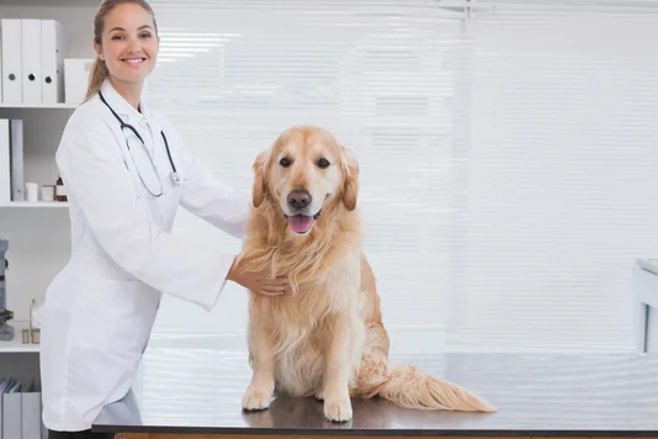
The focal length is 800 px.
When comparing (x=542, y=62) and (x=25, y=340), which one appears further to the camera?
(x=542, y=62)

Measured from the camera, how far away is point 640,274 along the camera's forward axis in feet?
12.2

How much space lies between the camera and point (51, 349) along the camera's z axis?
184 centimetres

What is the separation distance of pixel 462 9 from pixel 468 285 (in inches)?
49.5

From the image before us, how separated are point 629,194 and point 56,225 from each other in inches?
103

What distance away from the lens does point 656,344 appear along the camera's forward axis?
3.49 meters

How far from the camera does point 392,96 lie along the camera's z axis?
12.0 feet

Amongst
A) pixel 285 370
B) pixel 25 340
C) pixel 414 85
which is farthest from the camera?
pixel 414 85

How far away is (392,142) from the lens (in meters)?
3.68

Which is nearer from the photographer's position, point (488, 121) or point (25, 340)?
point (25, 340)

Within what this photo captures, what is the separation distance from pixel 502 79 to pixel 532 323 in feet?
3.75

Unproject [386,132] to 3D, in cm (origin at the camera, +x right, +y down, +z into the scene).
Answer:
(26, -40, 367)

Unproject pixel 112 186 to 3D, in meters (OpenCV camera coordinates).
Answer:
(-0.47, -0.07, 1.74)

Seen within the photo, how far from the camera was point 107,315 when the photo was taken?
5.98 ft

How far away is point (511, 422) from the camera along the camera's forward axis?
1566 mm

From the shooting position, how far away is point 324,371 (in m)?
1.66

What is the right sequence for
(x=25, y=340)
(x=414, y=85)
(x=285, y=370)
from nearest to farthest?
(x=285, y=370)
(x=25, y=340)
(x=414, y=85)

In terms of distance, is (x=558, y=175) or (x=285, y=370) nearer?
(x=285, y=370)

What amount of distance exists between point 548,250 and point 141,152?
7.73ft

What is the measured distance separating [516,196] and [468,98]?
1.66 ft

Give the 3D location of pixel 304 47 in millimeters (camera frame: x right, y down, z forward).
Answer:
(-109, -780, 3608)

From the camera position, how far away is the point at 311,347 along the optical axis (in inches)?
65.4

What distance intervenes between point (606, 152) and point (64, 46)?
2.47 meters
